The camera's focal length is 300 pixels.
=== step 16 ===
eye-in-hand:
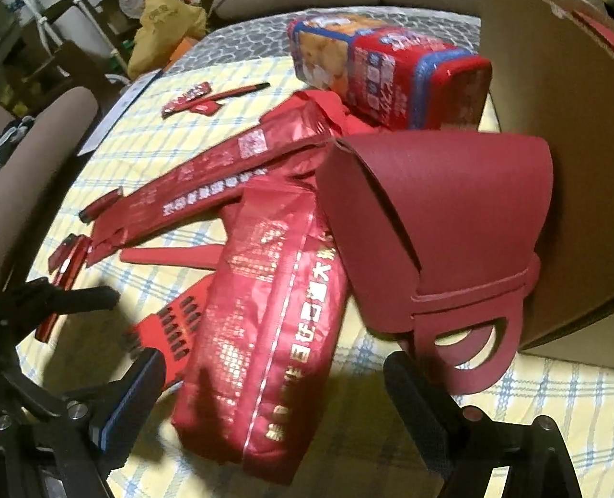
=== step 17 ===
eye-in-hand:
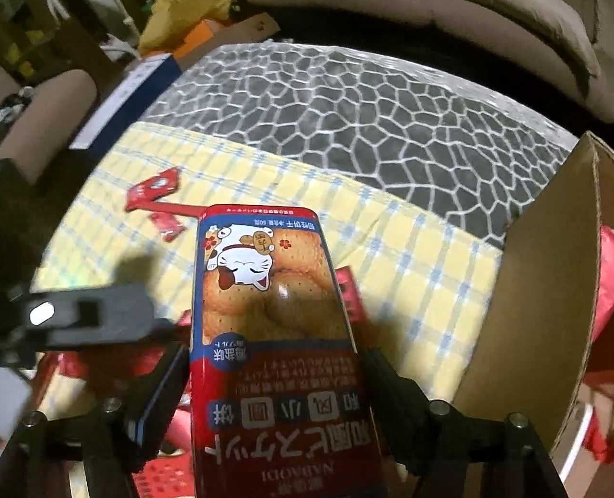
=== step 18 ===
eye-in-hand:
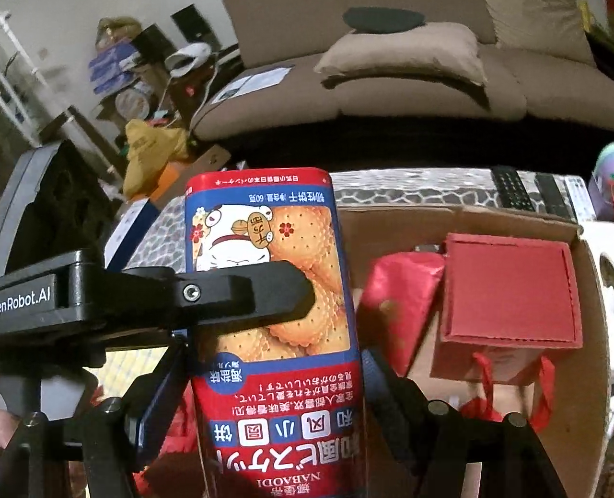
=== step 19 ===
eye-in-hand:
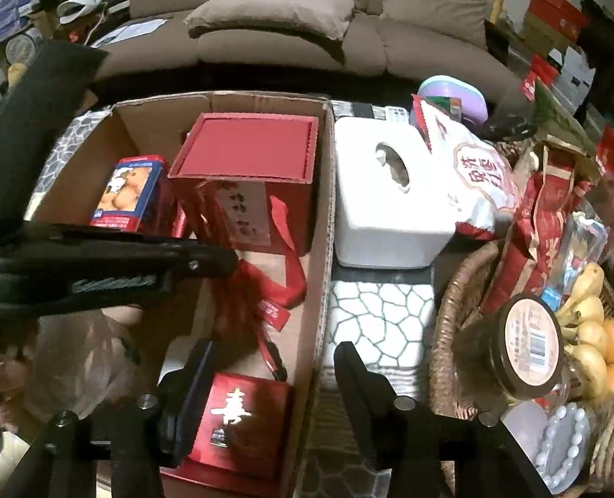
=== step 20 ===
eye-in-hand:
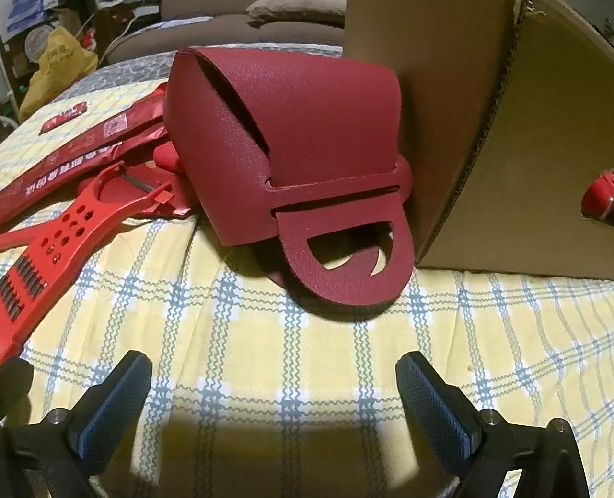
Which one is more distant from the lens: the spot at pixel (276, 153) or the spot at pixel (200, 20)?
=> the spot at pixel (200, 20)
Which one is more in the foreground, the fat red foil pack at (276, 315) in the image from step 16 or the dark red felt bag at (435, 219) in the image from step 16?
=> the dark red felt bag
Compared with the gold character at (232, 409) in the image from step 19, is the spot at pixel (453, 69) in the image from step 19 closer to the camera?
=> nope
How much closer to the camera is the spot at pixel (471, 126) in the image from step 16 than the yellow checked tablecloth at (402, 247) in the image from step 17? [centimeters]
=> 6.1 cm
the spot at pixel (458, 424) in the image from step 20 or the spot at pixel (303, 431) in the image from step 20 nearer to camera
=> the spot at pixel (458, 424) in the image from step 20
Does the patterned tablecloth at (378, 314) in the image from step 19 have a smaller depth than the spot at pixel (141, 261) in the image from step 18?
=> yep
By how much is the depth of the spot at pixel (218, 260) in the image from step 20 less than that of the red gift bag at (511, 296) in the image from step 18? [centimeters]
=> 4.9 cm
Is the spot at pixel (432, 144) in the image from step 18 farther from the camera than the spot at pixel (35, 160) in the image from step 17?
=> yep
